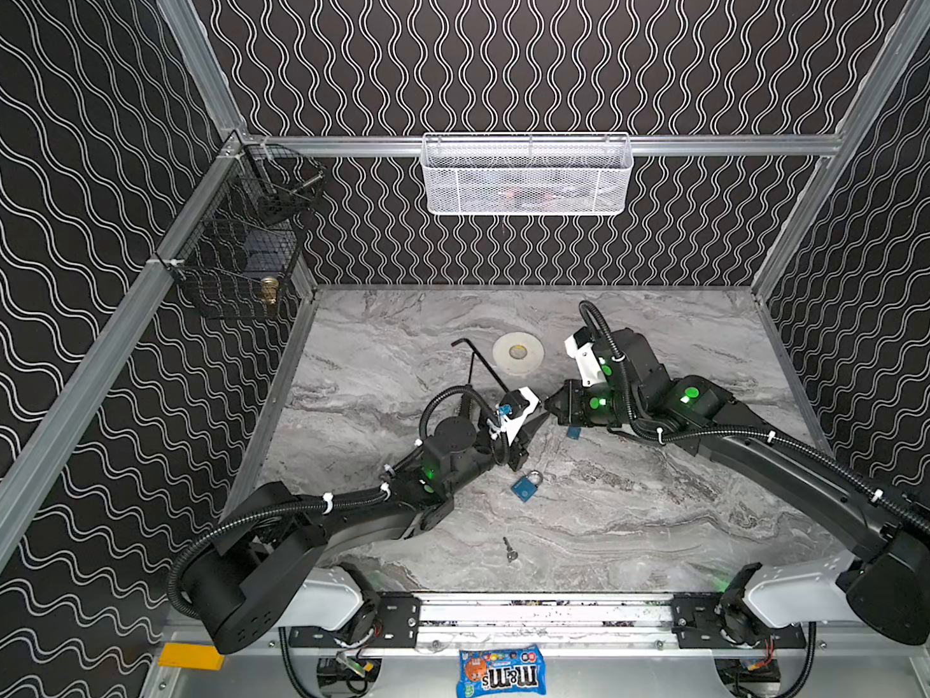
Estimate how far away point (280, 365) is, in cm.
113.5
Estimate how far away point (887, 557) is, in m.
0.417
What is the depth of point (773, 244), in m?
1.152
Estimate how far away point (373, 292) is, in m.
1.209
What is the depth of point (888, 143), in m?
0.844
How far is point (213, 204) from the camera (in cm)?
81.2
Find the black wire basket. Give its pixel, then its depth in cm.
(239, 258), 95.2 cm
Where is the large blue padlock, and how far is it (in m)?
(527, 486), 0.889 m
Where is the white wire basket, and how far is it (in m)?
(550, 176), 0.617 m
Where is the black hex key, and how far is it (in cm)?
(464, 340), 111.7 cm
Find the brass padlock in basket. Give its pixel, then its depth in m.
(268, 283), 0.825 m
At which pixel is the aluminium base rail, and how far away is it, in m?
(449, 622), 0.768 m
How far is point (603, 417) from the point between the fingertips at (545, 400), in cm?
13.9
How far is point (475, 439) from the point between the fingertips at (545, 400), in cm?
17.3
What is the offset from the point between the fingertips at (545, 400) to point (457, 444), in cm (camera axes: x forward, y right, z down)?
-14.1, -12.6, 3.9
